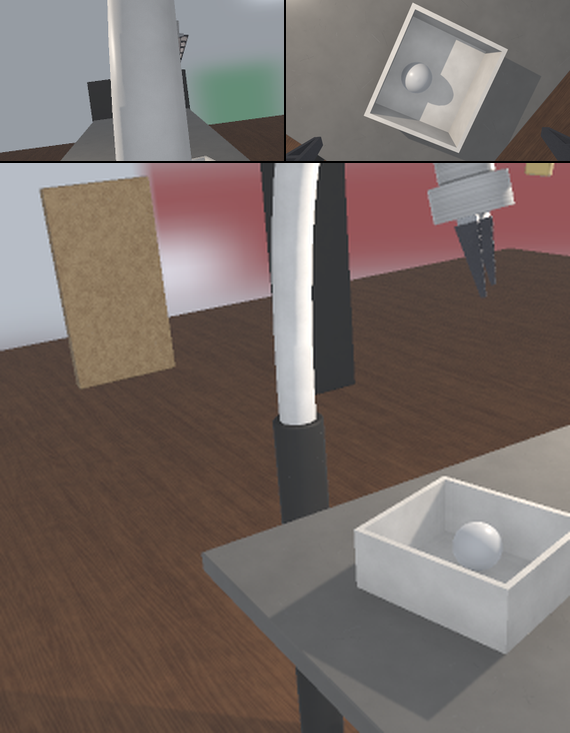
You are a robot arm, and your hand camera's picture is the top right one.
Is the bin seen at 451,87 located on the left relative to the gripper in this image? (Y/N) N
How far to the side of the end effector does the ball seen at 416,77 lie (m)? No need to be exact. left 0.02 m
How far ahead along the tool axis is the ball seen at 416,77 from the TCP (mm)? 262 mm
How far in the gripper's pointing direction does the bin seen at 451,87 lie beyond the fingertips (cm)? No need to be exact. 32 cm
